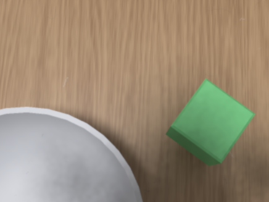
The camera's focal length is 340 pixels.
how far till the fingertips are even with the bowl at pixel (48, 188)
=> 9.8 centimeters.
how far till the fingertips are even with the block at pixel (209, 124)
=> 8.9 centimeters.
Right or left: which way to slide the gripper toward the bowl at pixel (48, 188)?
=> Left.
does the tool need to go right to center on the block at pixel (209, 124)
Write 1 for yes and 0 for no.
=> 1
